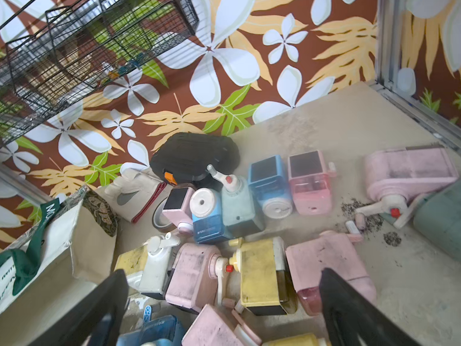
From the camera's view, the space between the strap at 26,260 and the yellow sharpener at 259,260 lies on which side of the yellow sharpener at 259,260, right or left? left
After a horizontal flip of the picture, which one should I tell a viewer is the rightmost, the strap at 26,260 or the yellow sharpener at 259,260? the strap
